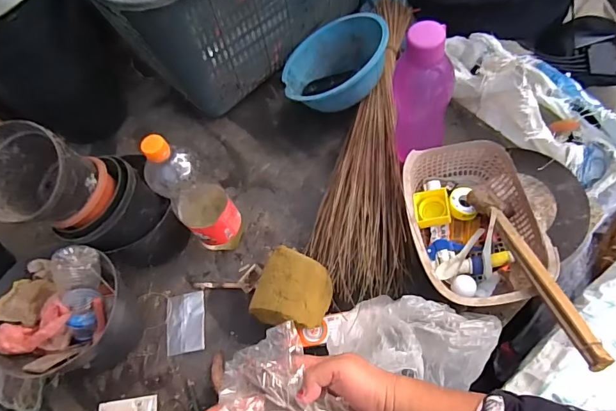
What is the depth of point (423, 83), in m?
0.611
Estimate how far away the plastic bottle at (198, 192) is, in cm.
65.1
